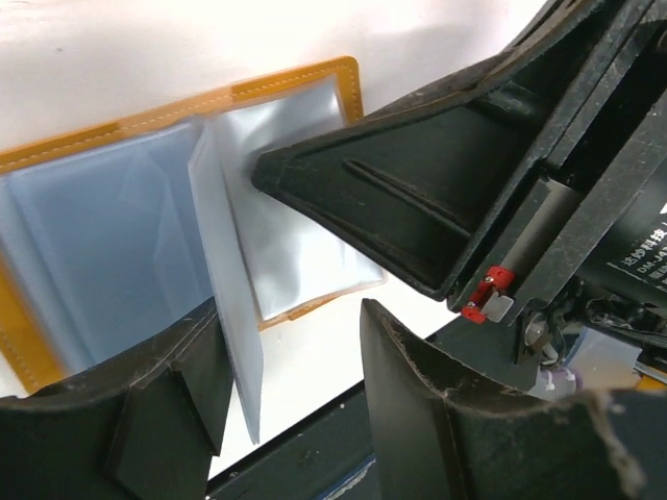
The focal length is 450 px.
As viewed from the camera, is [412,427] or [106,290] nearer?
[412,427]

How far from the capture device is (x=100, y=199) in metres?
0.141

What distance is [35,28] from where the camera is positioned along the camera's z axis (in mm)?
120

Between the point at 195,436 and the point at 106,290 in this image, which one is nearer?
the point at 195,436

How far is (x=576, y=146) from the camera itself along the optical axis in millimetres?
127

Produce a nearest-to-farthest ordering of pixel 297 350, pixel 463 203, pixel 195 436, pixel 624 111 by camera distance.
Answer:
pixel 195 436 < pixel 624 111 < pixel 463 203 < pixel 297 350

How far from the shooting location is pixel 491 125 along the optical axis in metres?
0.138

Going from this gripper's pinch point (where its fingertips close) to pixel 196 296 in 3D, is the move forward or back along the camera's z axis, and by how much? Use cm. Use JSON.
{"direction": "forward", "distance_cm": 2.3}

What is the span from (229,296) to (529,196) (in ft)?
0.311

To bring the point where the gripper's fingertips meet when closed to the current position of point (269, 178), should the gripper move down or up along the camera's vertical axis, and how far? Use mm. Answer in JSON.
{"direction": "up", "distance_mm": 44}

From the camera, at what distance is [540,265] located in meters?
0.129

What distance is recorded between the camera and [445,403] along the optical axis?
0.206 ft

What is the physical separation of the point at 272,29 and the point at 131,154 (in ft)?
0.225

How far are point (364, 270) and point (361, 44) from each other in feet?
0.347

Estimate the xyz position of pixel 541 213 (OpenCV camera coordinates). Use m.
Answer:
(0.058, -0.010, 0.129)

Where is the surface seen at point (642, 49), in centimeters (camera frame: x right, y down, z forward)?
(7.5, -4.9, 11.4)

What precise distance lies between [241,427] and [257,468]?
3.3 cm

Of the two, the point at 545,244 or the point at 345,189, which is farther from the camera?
the point at 345,189

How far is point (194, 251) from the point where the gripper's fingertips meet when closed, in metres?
0.047

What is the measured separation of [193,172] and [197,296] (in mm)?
56

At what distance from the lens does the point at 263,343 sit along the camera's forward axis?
21.0cm

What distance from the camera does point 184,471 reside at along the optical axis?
0.295 ft

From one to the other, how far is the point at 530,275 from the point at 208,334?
9.0 centimetres

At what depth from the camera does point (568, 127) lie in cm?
12.3

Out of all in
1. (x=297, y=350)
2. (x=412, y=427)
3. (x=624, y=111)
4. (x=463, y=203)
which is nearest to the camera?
(x=412, y=427)

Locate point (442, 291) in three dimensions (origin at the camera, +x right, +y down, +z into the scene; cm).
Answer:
(3.4, 1.3, 14.5)

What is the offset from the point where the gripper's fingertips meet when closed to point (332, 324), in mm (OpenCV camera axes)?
(12, 21, 87)
